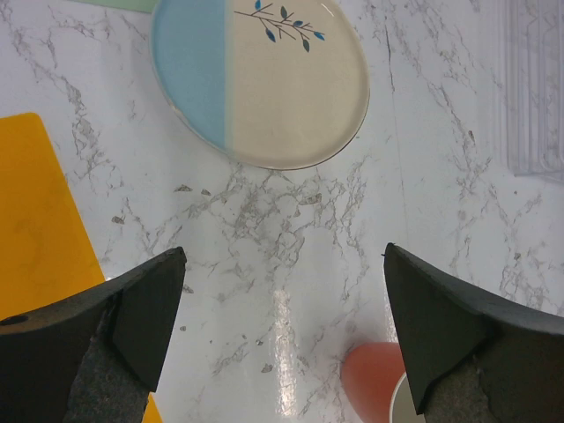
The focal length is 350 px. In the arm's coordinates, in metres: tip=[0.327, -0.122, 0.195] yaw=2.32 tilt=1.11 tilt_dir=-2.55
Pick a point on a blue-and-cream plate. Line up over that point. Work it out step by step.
Blue-and-cream plate: at (265, 78)
Where the gripper would land: (226, 271)
Offset right in the picture: about 0.023 m
Offset up in the picture: about 0.172 m
Picture right, in the arm's axes = (cos(yaw), sin(yaw)) = (cos(2.32), sin(2.32)) = (-0.681, 0.732)
Picture up, in the arm's axes = (-sin(yaw), cos(yaw)) = (-0.732, -0.681)
Move = offset right * picture right + offset up * picture up = 0.023 * (-0.681, 0.732) + 0.172 * (-0.732, -0.681) = (-0.142, -0.100) m
Target = tip + move = (0.327, -0.122) + (-0.142, -0.100) = (0.185, -0.222) m
Length of the move = sqrt((-0.142)^2 + (-0.100)^2) = 0.174 m
Already lined up (within 0.02 m)? 0.174 >= 0.02, so no
